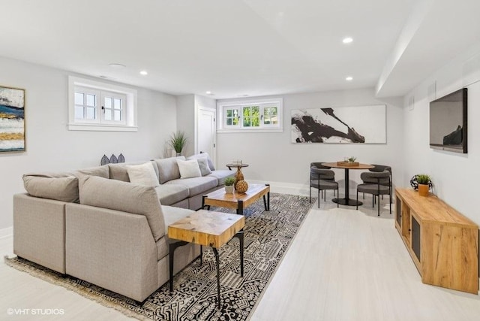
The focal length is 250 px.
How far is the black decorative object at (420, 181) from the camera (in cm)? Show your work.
Edges: (409, 182), (432, 182)
Real size ≈ 29.7 cm
Size in pixels = 432 − 409 = 23 px
Distance = focal length × real size ÷ size in pixels = 250 × 29.7 ÷ 23 = 322.8 cm
